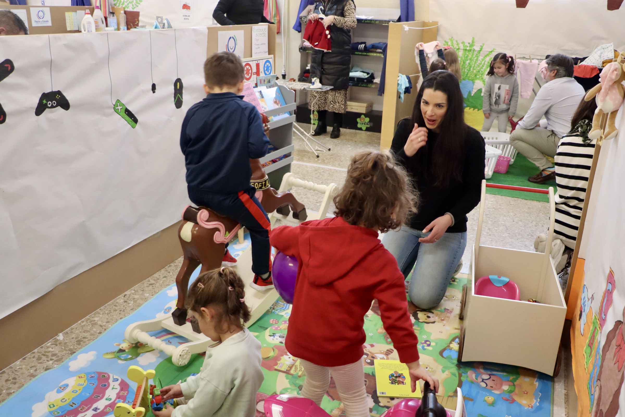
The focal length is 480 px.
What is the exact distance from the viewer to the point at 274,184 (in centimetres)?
394

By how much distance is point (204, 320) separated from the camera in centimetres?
142

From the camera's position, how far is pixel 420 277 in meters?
2.51

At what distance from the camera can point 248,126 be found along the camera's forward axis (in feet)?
7.05

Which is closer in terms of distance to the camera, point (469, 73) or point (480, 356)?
point (480, 356)

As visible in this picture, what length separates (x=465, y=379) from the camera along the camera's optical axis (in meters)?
2.06

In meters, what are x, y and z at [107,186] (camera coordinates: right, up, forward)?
(-1.03, 0.11, 2.41)

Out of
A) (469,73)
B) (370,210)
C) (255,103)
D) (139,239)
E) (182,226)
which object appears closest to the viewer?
(370,210)

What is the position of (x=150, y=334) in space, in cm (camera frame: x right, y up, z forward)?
(-78, -61, 230)

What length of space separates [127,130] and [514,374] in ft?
7.21

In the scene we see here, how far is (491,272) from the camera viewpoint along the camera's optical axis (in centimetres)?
246

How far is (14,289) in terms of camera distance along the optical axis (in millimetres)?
2035

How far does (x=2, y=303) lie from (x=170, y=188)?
1113 millimetres

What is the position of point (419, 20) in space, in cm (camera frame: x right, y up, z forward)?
(134, 235, 599)

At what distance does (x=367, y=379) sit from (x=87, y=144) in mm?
1676

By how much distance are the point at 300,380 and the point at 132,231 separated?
126 cm

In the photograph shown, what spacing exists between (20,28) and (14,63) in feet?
3.11

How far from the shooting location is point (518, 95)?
210 inches

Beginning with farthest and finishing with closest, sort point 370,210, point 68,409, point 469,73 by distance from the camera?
point 469,73, point 68,409, point 370,210

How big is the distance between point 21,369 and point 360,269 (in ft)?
5.36

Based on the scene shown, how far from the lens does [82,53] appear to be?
217 cm

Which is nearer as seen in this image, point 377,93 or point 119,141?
point 119,141
